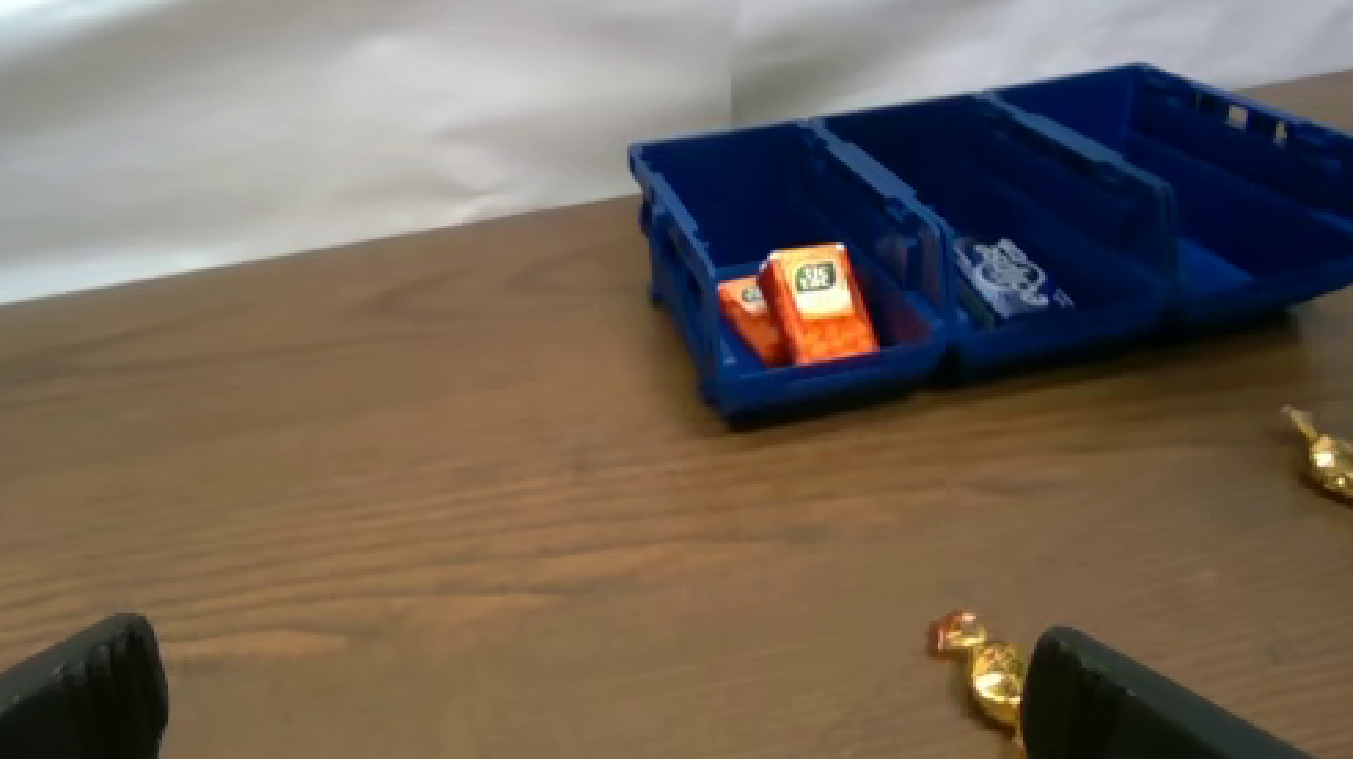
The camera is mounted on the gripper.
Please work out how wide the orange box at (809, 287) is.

3.8 centimeters

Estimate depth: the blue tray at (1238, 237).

44.1 centimeters

